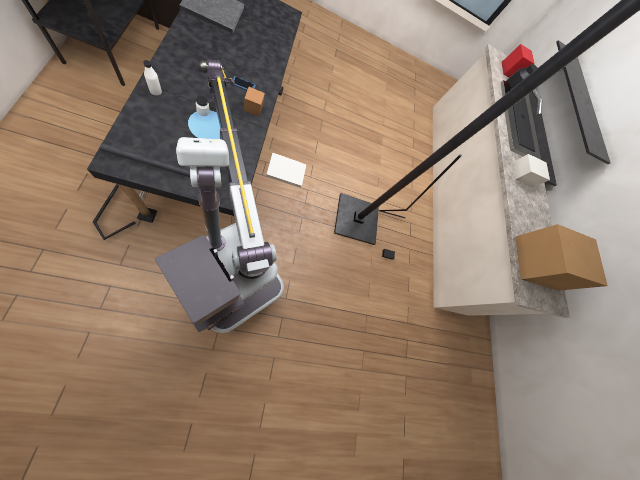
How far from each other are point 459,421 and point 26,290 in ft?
11.255

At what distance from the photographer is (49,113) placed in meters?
1.894

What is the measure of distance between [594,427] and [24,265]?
13.218ft

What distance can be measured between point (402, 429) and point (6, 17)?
409.2cm

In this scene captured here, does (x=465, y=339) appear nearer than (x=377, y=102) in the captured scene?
Yes

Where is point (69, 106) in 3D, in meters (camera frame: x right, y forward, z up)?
(-1.942, 1.954, 1.035)

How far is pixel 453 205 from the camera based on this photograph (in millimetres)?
2650

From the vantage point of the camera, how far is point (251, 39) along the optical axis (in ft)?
5.887

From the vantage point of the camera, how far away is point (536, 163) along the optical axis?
6.942 feet

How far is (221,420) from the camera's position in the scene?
1701mm

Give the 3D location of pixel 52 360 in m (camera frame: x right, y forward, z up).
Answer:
(-1.605, 1.512, -0.723)

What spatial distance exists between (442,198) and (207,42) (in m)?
2.565

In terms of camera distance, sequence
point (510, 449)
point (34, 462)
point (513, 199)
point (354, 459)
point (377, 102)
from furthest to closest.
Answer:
point (377, 102), point (510, 449), point (513, 199), point (354, 459), point (34, 462)

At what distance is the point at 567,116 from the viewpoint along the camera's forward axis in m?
2.531

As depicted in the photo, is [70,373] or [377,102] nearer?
[70,373]

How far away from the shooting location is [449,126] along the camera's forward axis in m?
3.054

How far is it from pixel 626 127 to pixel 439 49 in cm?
249.1

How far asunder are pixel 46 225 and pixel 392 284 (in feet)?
8.892

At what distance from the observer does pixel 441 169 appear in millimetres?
2986

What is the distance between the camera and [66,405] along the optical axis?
147.7cm

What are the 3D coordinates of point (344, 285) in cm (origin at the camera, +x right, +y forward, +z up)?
(22.2, 228.9, -41.3)

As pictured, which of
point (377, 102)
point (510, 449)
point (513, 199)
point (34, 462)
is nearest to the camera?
point (34, 462)

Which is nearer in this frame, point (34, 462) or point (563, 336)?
point (34, 462)
